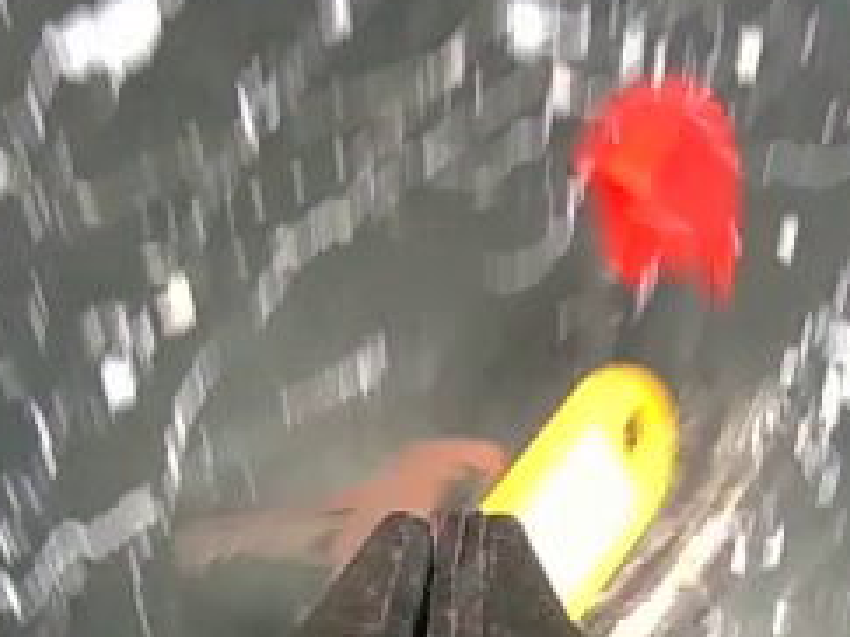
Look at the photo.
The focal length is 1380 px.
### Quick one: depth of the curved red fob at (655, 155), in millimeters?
Approx. 334mm

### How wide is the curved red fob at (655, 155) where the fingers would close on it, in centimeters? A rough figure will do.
Approx. 4cm

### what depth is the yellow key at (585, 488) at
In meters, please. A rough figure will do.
Approx. 0.17m

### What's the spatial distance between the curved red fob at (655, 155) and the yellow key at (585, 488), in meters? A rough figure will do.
Approx. 0.18m

